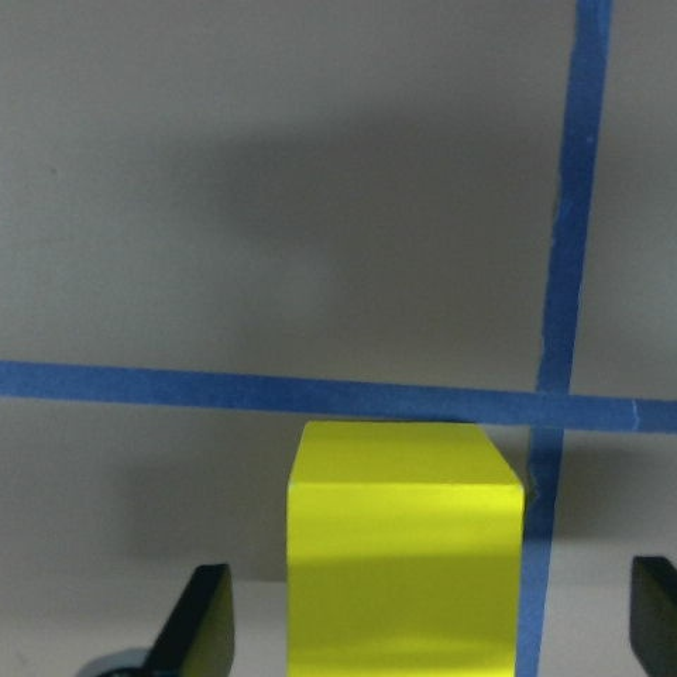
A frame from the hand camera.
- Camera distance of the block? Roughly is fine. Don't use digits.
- thirteen centimetres
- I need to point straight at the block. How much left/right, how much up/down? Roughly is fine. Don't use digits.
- left one centimetre and up three centimetres
